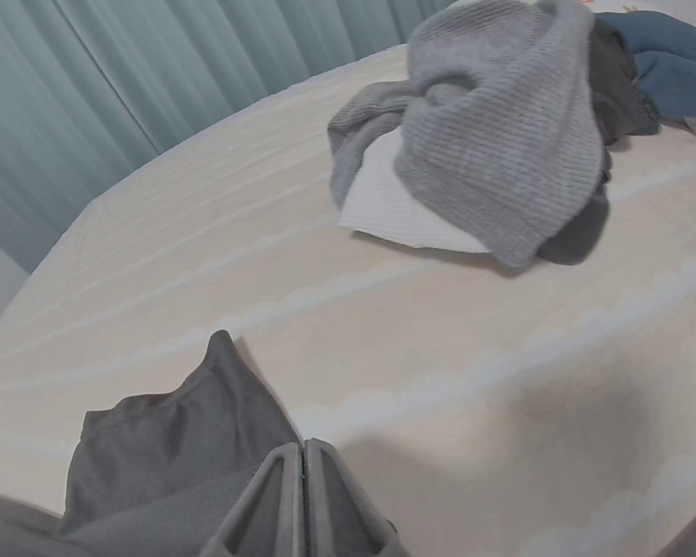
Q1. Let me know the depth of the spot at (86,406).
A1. ~165 millimetres

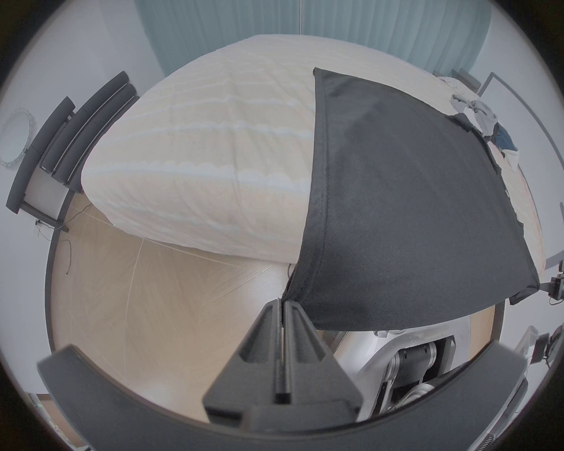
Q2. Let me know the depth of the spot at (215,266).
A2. ~538 millimetres

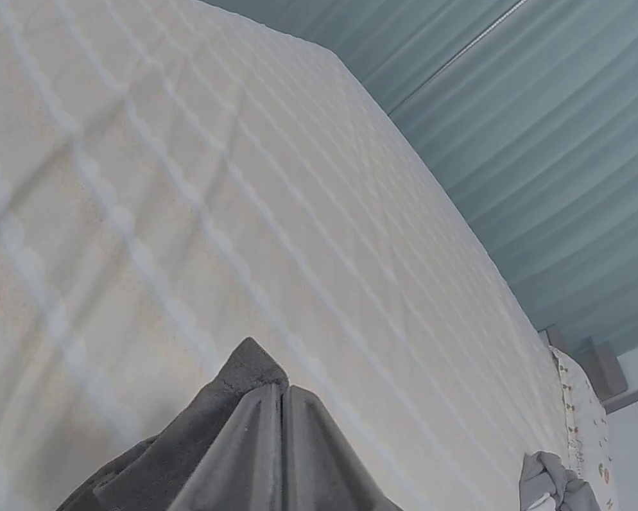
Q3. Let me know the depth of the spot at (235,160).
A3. ~364 millimetres

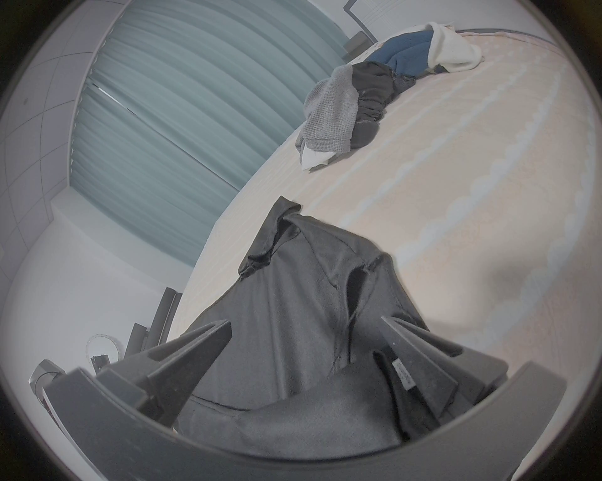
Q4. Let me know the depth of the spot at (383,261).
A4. ~115 millimetres

